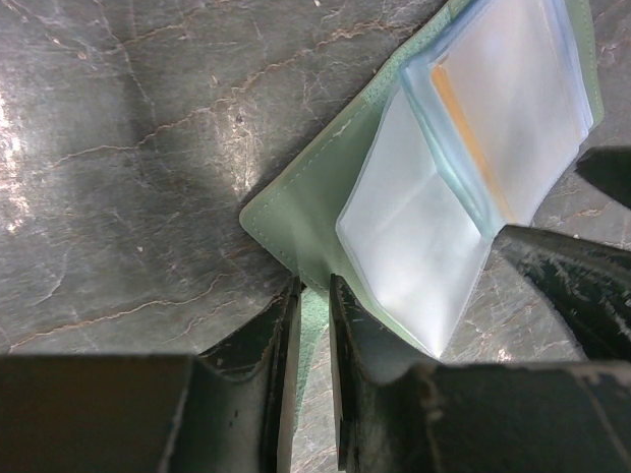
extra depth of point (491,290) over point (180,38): 10.2 cm
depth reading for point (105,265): 11.9 cm
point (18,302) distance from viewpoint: 11.2 cm
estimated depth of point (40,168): 10.3 cm
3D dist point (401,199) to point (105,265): 10.3 cm
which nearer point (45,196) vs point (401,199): point (45,196)
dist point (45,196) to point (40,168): 0.8 cm
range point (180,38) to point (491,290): 18.4 cm
